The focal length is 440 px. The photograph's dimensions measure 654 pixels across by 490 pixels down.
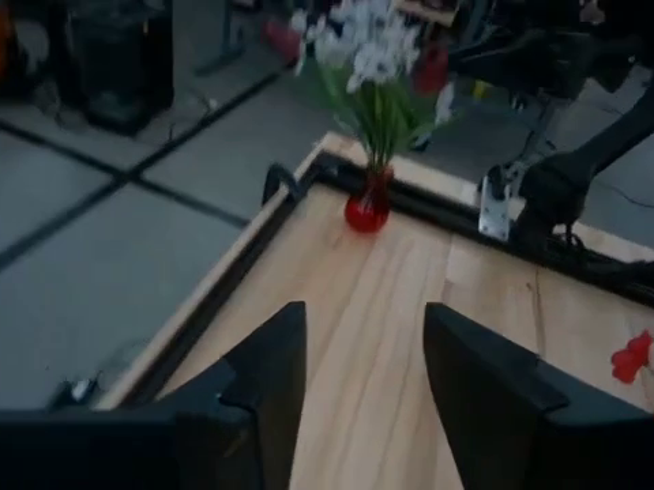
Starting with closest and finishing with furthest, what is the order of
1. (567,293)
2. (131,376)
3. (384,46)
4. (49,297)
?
(131,376), (384,46), (567,293), (49,297)

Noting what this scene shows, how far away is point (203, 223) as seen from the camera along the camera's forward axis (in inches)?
77.04

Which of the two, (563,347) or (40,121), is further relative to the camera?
(40,121)

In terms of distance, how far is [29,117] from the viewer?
90.39 inches

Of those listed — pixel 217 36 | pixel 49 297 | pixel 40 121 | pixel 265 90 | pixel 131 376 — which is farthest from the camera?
pixel 217 36

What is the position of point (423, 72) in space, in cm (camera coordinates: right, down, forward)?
(9.6, -17.1, 43.8)

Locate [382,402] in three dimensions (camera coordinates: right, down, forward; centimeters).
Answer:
(6.0, 16.9, 47.1)

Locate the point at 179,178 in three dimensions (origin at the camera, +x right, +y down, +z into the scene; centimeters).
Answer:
(-72.1, -32.3, 216.4)

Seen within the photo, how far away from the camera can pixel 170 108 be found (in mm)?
2680

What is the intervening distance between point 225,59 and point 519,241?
3.25 m

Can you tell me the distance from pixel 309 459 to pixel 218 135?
2383mm

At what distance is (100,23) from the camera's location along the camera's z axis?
6.683ft

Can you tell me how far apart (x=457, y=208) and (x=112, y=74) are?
2.12m

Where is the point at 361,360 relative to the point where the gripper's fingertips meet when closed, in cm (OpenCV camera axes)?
(2.9, 11.3, 39.9)

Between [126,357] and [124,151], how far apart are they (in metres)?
1.25

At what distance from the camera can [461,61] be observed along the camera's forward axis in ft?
1.41

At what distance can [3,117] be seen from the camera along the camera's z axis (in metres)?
2.25

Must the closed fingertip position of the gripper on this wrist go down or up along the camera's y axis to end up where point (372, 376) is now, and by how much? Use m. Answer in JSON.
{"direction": "down", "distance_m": 0.127}

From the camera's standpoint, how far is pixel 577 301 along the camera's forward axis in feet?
2.18

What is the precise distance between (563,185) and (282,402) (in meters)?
0.68

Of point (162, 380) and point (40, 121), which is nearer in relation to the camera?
point (162, 380)

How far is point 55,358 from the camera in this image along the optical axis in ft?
4.42

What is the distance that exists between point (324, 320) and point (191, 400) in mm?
485

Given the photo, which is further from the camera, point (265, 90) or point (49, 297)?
point (265, 90)

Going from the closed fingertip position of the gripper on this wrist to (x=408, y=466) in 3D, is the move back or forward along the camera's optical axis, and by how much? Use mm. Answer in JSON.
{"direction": "forward", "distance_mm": 314}

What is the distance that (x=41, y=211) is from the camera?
1811 millimetres

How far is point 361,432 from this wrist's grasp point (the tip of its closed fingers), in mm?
373
